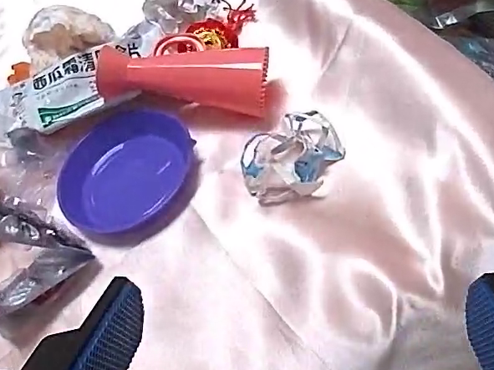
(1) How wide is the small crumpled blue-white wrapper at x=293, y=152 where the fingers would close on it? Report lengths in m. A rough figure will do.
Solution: 0.05m
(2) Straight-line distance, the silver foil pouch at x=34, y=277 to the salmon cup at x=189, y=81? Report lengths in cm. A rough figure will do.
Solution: 12cm
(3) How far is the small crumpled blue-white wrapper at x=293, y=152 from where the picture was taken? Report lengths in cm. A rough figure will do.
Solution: 24cm
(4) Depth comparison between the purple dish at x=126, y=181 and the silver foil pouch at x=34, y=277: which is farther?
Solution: The purple dish
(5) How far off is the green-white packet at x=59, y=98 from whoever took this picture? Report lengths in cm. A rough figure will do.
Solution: 27cm
